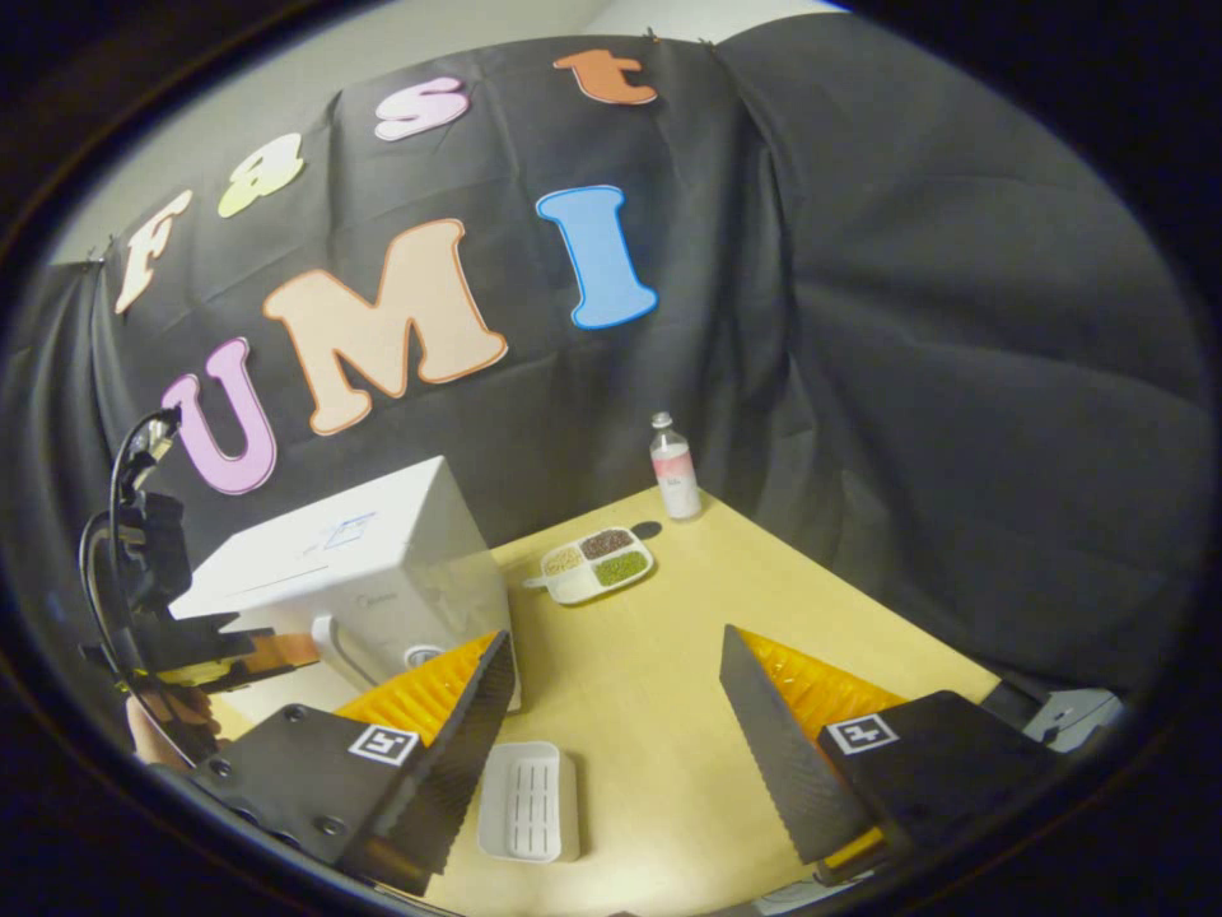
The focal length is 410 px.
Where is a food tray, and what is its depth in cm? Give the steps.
Pixel: (605, 555)
Edges: (532, 588), (645, 546)
Apparent size = sqrt((645 - 532)^2 + (588 - 546)^2) = 121 px
Real size: about 17.8 cm
Distance from the camera = focal length * real size / apparent size = 410 * 17.8 / 121 = 60.3 cm
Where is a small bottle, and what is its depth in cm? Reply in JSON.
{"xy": [674, 460], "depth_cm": 58.8}
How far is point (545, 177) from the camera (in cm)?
52.3
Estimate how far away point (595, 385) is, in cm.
68.1
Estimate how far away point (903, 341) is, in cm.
52.7
